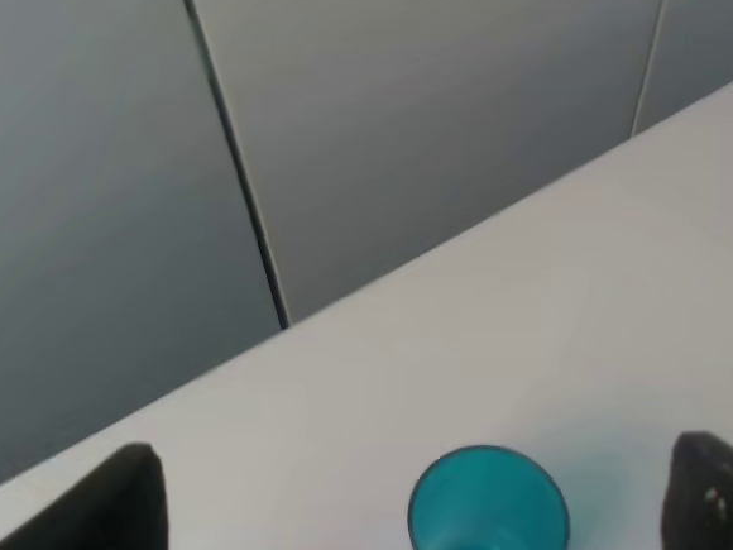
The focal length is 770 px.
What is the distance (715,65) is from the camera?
0.749 m

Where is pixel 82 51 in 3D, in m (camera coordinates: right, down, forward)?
(-0.156, -0.123, 0.428)

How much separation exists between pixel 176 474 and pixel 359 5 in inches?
12.20

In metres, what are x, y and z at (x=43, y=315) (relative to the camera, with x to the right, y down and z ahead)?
(-0.223, 0.028, 0.540)

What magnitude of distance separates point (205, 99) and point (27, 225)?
136 millimetres

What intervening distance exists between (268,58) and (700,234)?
1.042ft

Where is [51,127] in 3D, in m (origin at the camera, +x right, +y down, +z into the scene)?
(-0.181, -0.085, 0.449)

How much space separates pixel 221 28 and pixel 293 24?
4.7cm

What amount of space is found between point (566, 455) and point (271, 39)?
0.306m

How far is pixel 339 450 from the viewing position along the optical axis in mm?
447

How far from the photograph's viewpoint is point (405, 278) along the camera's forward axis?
1.771 feet

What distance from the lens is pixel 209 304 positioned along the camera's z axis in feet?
2.017

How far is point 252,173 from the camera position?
0.548m

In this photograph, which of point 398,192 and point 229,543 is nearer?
point 229,543

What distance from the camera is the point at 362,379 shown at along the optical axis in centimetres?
48.2

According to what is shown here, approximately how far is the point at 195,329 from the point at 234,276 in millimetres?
57

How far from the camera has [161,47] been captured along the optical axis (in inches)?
17.60

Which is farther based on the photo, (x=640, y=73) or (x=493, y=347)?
(x=640, y=73)

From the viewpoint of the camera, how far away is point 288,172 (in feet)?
1.851

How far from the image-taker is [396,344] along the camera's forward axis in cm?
50.2

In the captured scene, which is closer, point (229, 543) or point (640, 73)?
point (229, 543)
